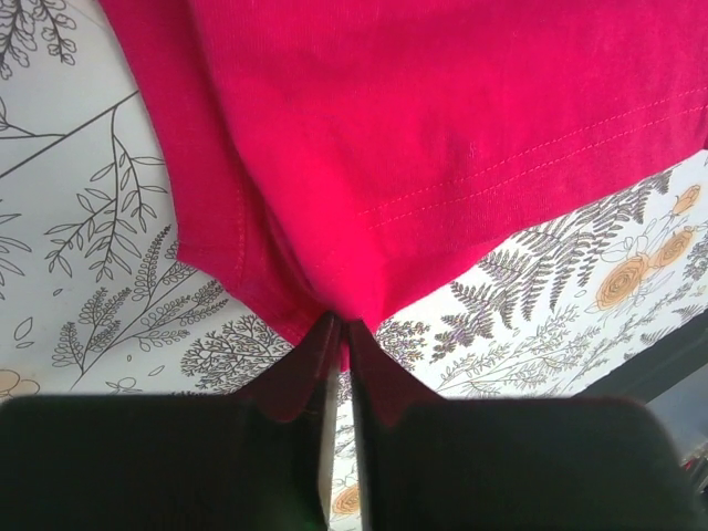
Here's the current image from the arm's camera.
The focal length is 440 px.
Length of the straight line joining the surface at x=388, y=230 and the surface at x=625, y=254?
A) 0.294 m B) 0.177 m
B) 0.177 m
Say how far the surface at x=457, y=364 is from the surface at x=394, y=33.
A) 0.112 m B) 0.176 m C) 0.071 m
B) 0.176 m
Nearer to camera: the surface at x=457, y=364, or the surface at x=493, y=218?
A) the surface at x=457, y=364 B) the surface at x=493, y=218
B) the surface at x=493, y=218
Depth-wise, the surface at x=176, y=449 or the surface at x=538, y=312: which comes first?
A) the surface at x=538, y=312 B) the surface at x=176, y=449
B) the surface at x=176, y=449
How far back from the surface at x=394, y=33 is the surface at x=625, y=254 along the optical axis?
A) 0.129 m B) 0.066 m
A) 0.129 m
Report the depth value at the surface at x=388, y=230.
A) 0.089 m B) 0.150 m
B) 0.150 m
